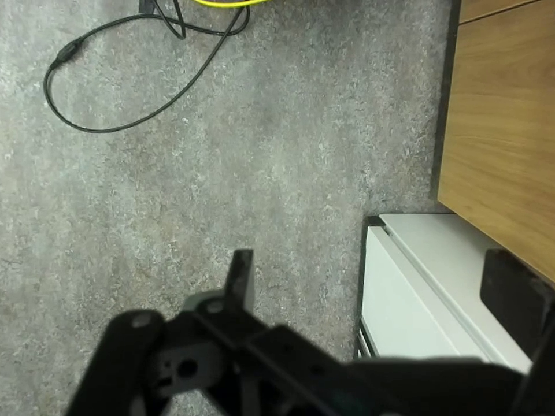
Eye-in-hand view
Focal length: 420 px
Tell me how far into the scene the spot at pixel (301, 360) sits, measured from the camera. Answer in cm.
8.8
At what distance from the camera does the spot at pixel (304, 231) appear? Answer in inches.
53.6
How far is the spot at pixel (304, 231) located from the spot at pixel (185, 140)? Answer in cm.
46.6
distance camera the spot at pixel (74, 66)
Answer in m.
1.215
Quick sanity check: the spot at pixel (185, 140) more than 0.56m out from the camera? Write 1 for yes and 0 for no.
1
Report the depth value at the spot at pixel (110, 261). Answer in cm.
139.9
